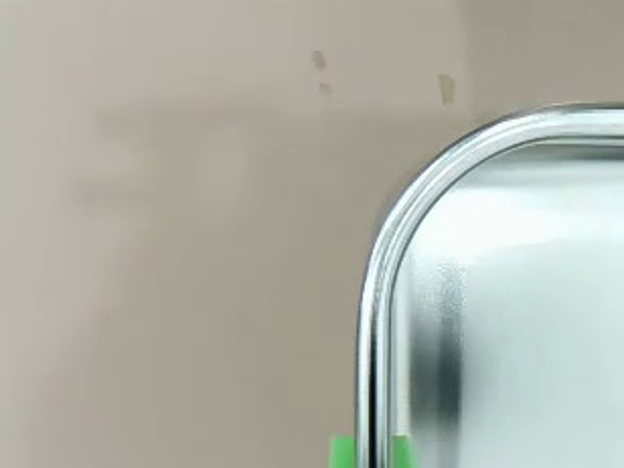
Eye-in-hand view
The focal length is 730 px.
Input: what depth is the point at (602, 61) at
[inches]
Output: 12.5 in
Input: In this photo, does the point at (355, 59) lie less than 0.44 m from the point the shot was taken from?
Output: Yes
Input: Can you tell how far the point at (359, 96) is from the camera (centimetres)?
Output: 32.6 cm
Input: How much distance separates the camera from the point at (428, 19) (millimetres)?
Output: 321 mm
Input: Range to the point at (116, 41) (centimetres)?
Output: 33.1 cm
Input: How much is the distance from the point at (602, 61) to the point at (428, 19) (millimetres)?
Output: 83 mm
